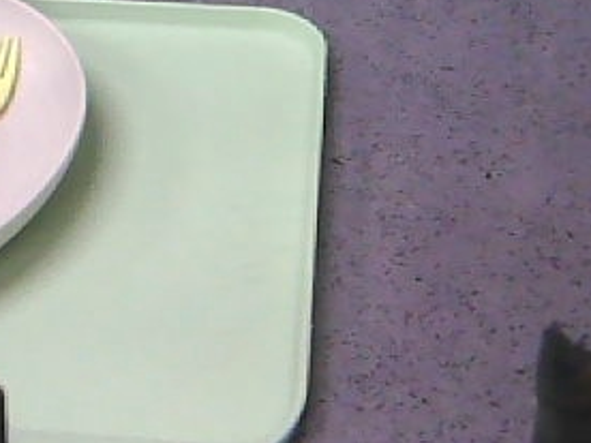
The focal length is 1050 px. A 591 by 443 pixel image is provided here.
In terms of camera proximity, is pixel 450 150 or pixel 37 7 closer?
pixel 450 150

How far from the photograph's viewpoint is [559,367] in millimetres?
110

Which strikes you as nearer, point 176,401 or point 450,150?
point 176,401

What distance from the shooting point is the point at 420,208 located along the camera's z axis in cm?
42.5

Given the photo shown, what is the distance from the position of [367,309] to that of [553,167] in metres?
0.11

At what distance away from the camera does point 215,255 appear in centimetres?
40.0

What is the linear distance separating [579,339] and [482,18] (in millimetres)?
205

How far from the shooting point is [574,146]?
455 mm

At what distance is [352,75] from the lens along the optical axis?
48.8 cm

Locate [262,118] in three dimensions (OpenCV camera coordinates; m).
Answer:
(-0.015, -0.045, 0.461)

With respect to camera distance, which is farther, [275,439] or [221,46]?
[221,46]

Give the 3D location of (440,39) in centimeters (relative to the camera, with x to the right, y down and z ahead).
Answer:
(7.0, -8.9, 51.2)

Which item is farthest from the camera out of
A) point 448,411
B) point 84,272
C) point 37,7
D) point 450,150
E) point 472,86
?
point 37,7

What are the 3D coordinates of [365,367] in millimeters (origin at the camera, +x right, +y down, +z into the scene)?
(24, 49, 367)

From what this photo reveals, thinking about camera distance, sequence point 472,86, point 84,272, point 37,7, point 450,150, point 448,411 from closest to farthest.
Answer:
point 448,411 → point 84,272 → point 450,150 → point 472,86 → point 37,7

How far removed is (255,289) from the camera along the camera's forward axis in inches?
15.23

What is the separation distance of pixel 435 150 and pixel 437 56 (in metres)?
0.07

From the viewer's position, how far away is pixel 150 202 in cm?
42.0

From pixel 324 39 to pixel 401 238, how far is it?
0.12m

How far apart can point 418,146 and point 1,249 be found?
17.8 centimetres

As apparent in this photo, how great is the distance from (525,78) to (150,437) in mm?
253

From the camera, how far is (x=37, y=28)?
473 millimetres

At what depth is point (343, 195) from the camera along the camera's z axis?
429 mm
